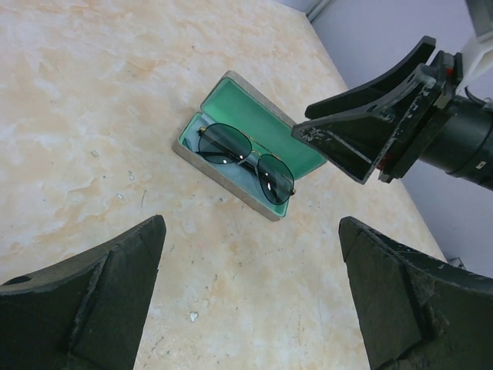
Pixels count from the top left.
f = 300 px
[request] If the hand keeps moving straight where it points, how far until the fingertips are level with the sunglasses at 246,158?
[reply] Something like 189 millimetres.
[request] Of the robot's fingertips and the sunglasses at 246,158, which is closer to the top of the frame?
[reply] The sunglasses at 246,158 is nearer the top of the frame than the robot's fingertips.
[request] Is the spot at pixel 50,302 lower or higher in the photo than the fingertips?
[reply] The spot at pixel 50,302 is lower in the photo.
